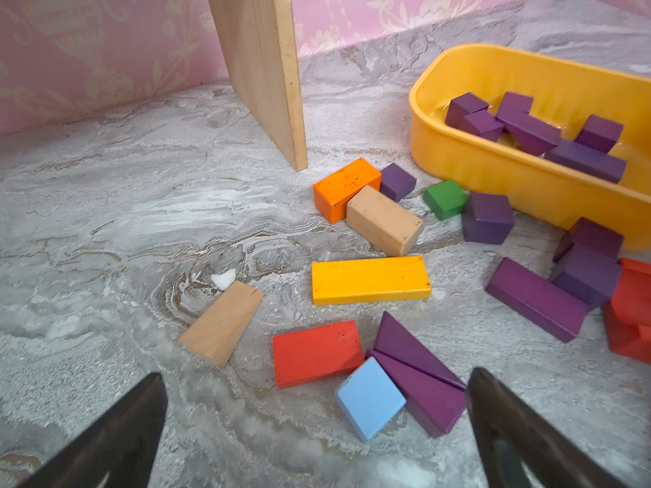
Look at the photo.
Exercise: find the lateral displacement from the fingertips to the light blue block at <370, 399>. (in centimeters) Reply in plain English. Measured sideways from the fingers, the position of the light blue block at <370, 399> is 3 cm to the right.
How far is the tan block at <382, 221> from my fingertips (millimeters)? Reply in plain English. The separation between the fingertips and the tan block at <382, 221> measures 171 mm.
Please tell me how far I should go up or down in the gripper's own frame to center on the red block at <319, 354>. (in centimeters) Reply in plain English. In gripper coordinates, the vertical correction needed to align with the red block at <319, 354> is 9 cm down.
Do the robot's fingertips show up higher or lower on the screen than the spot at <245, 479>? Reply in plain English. The robot's fingertips are higher in the photo.
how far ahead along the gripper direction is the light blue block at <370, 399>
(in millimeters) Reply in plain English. Along the gripper's pointing direction, the light blue block at <370, 399> lies ahead of the fingertips by 50 mm.
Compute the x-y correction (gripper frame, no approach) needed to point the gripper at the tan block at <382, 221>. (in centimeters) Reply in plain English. Aligning the claw with the tan block at <382, 221> in the gripper frame takes 5 cm to the right and 3 cm down.
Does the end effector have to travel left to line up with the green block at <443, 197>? No.
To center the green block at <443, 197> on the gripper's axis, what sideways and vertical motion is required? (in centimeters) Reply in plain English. The sideways and vertical offset from the gripper's axis to the green block at <443, 197> is 12 cm to the right and 3 cm down.
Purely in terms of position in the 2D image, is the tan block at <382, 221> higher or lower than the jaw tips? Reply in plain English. The tan block at <382, 221> is higher in the 2D image.
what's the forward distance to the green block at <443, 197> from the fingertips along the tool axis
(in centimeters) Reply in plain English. Counting only the direction the gripper points, the green block at <443, 197> is ahead of the jaw tips by 20 cm.
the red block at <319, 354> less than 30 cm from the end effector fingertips Yes.
